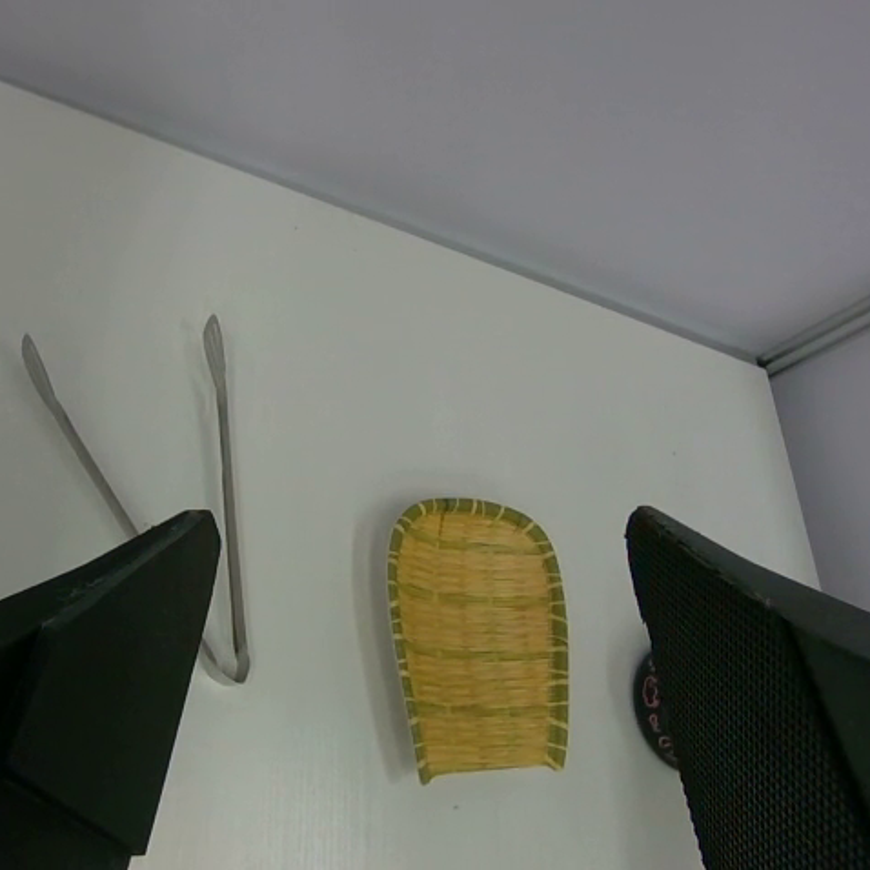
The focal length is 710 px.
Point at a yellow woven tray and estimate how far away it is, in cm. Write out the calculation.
Pixel: (472, 570)
Edge pixels: (465, 499), (495, 769)
Span in pixels = sqrt((495 - 465)**2 + (769 - 499)**2) = 272 px
Physical span ~ 20.8 cm
Distance = focal length * physical span / span in pixels = 710 * 20.8 / 272 = 54.3 cm
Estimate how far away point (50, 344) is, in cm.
51.1
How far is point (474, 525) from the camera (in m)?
0.605
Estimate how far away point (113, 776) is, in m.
0.102
